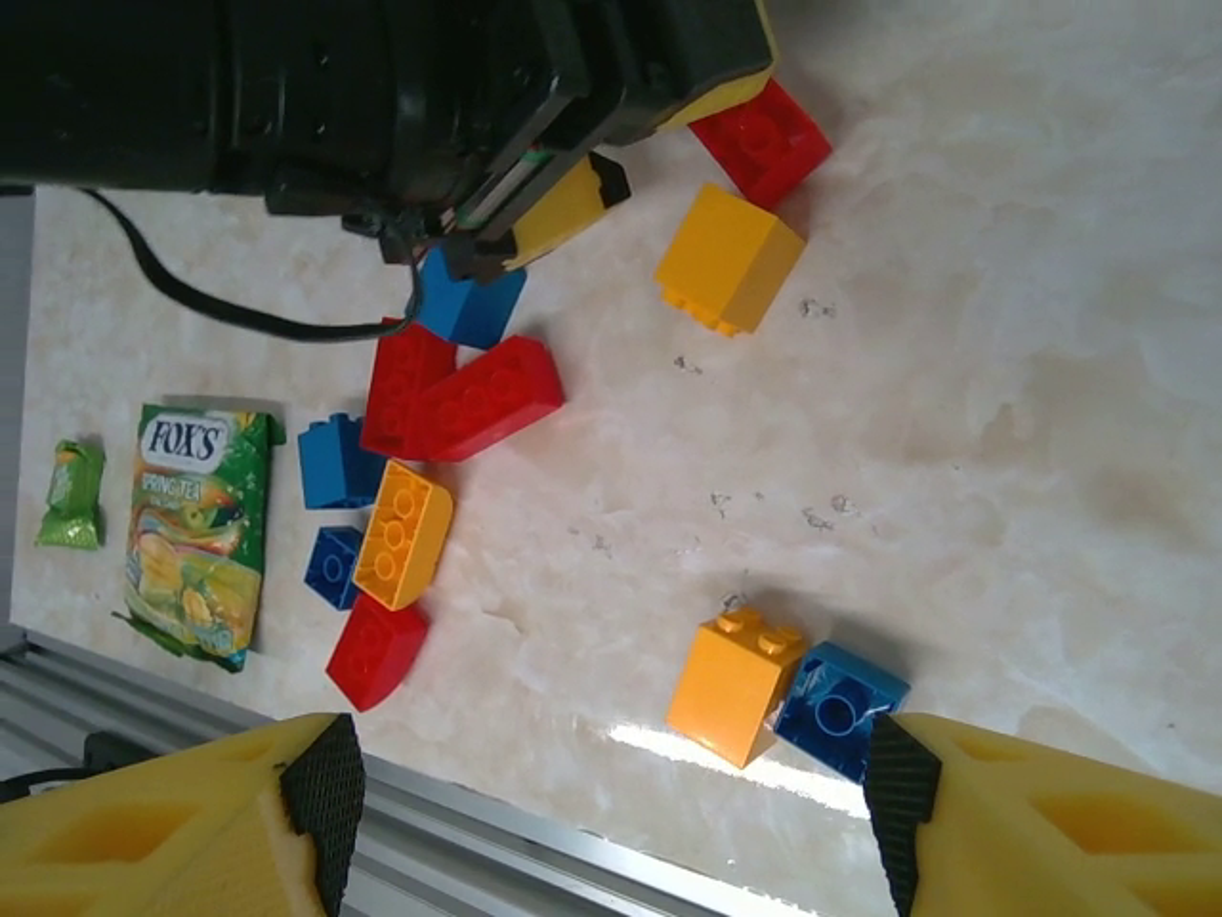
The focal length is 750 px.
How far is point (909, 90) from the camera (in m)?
0.254
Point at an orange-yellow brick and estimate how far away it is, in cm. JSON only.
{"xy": [732, 256], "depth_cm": 25.3}
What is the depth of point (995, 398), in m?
0.237
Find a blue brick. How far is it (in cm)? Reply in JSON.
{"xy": [837, 696], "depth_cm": 24.0}
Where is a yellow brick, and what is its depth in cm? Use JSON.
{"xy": [413, 511], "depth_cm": 34.5}
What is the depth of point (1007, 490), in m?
0.235
